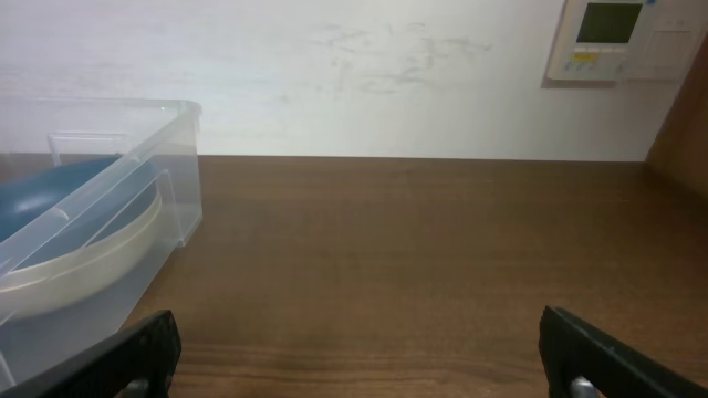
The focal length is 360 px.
In camera coordinates, the container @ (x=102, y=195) has a depth of 23.5 cm.
To be in line with the white bowl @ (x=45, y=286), the fingertips should slide 17.4 cm to the left.
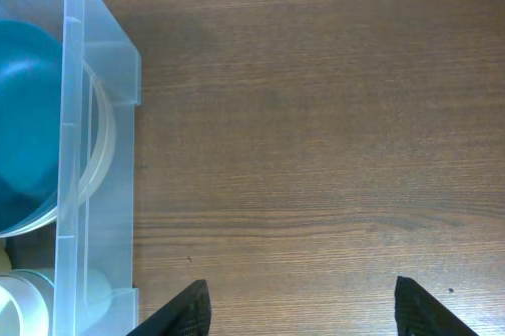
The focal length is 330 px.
In camera coordinates, the container @ (x=100, y=85) has a depth of 28.1 cm.
To be in line with the container @ (x=100, y=85), the fingertips should slide 17.1 cm to the left.
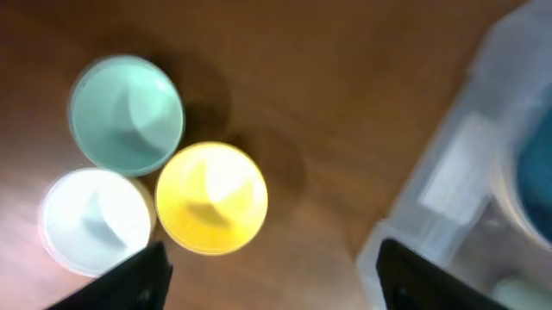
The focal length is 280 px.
In camera coordinates, the yellow bowl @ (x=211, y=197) has a depth of 34.5 cm.
To be in line with the pale green cup, the fingertips should slide 18.2 cm to the left.
